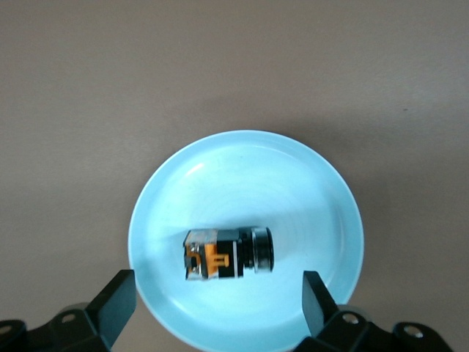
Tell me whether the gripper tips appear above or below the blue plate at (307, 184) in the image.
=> Below
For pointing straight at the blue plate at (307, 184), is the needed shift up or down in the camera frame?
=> up
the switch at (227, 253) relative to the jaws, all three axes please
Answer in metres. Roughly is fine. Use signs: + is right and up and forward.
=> [+0.00, +0.00, +0.04]
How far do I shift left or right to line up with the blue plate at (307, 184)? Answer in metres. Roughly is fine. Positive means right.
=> +0.07
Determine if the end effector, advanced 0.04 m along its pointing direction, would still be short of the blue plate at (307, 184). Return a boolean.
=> True
